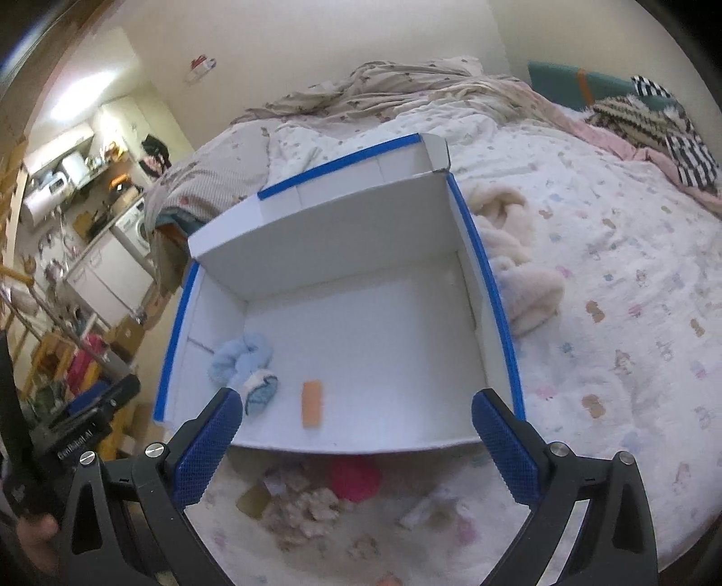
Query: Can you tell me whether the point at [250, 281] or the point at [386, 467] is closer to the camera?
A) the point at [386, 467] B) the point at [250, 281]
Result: A)
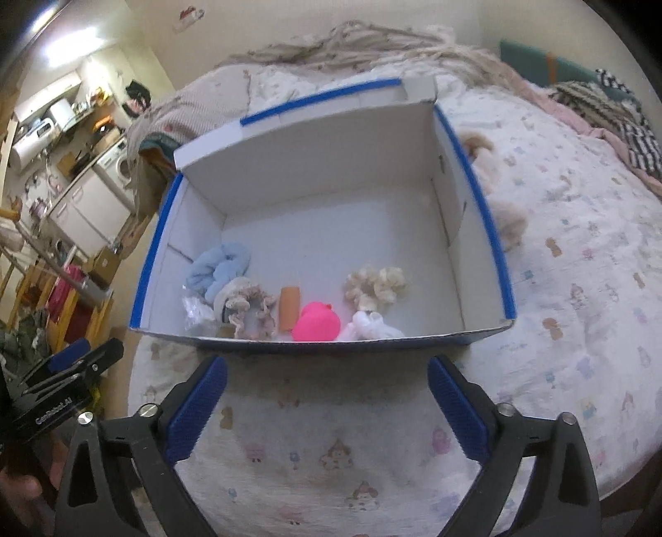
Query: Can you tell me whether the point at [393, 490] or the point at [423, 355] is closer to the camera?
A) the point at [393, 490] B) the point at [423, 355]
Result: A)
